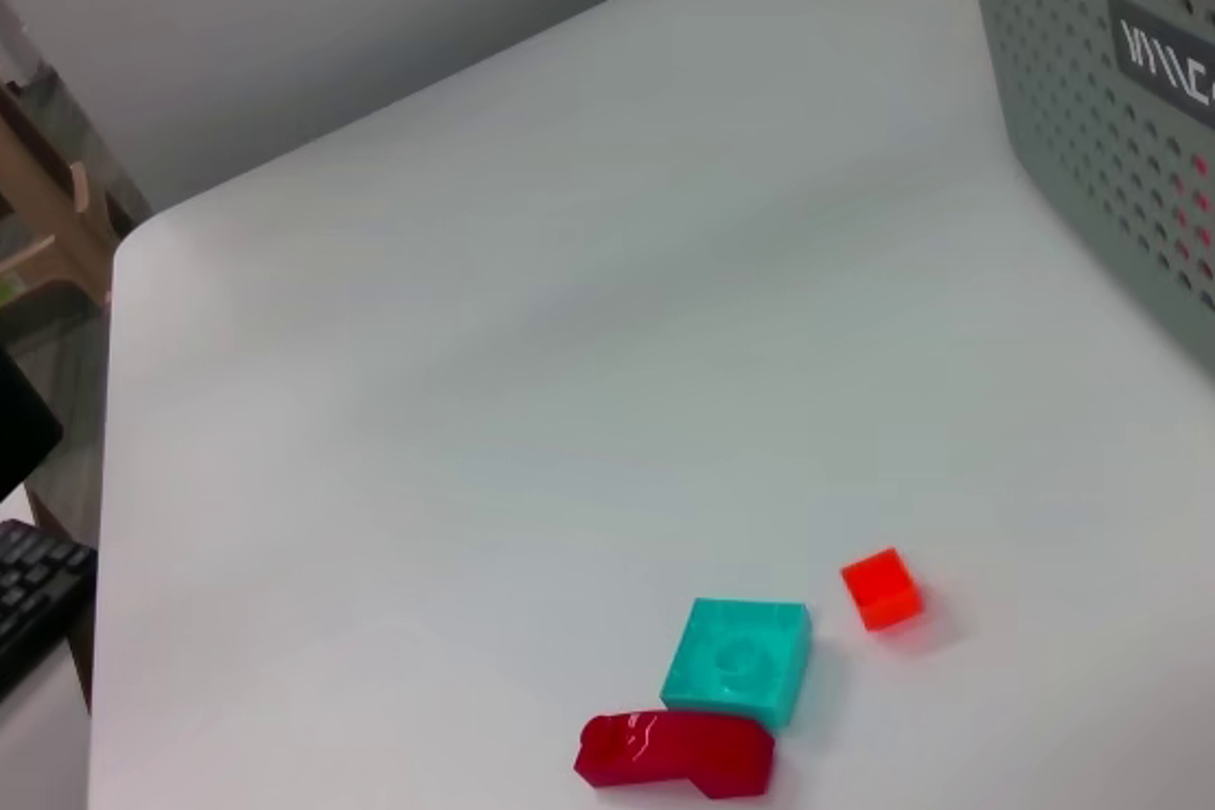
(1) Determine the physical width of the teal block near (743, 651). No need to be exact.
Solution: 3cm
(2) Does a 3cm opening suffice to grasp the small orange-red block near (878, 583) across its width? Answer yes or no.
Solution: yes
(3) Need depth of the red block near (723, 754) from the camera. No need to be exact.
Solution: 31cm
